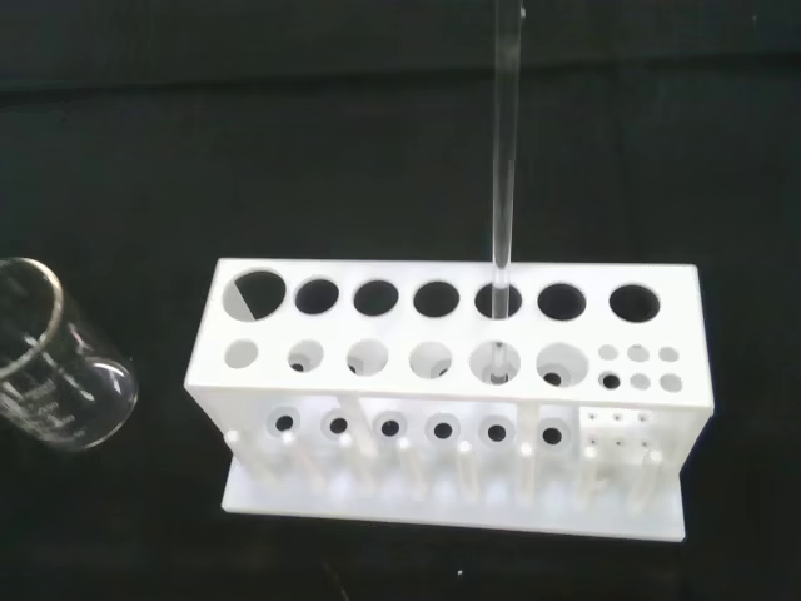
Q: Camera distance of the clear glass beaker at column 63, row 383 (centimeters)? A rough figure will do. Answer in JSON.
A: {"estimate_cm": 38}
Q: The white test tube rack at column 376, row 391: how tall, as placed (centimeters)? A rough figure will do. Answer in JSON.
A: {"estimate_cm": 9}
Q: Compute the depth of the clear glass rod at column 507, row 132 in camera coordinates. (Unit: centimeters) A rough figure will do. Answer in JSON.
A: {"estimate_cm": 28}
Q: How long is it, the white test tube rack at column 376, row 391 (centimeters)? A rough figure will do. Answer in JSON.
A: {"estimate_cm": 22}
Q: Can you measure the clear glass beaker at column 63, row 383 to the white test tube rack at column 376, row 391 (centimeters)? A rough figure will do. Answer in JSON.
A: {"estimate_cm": 16}
